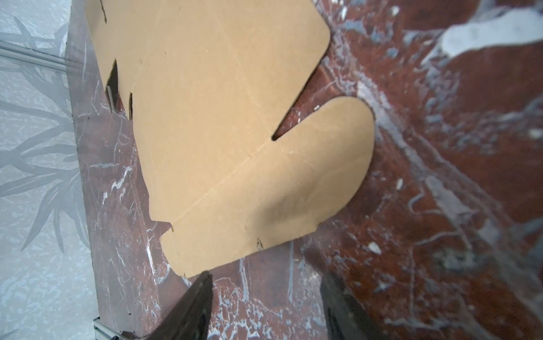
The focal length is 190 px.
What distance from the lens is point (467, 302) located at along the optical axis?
2.55 inches

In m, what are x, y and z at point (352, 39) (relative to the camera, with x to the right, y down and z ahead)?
(0.039, -0.054, 0.084)

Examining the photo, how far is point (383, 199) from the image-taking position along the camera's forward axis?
79 millimetres

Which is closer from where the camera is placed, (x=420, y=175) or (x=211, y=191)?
(x=420, y=175)

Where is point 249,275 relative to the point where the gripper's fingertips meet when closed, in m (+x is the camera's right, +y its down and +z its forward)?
(-0.009, 0.016, 0.036)

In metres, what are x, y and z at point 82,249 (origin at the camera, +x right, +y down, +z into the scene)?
(-0.509, 0.205, 0.535)

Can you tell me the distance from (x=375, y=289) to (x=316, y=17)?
0.12m

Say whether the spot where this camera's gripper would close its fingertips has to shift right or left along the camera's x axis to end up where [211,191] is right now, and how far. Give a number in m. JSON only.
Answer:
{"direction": "left", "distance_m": 0.040}

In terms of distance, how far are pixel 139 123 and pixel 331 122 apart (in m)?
0.23

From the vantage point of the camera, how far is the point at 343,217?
0.293ft

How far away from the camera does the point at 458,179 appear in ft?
0.21

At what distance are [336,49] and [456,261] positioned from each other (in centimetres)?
9.1

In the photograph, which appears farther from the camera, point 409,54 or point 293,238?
point 293,238

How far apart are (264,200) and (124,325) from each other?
0.40m

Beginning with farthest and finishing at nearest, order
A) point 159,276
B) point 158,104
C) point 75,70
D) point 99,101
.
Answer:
point 75,70 → point 99,101 → point 159,276 → point 158,104

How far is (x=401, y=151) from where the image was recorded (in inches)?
2.94

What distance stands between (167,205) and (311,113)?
173mm

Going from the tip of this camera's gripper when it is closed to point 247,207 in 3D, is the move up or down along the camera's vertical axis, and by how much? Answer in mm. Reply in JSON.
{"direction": "up", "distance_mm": 28}

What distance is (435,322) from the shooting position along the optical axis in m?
0.07

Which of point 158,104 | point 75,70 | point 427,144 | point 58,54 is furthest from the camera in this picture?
point 58,54

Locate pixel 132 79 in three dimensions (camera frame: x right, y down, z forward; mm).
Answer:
(-164, -106, 237)

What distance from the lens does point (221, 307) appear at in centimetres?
15.2

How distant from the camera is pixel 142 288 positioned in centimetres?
26.6

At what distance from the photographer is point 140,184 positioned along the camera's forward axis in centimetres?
24.8

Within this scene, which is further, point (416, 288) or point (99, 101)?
point (99, 101)

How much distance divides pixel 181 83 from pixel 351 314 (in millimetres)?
183

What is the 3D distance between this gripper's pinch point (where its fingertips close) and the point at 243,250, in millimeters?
41
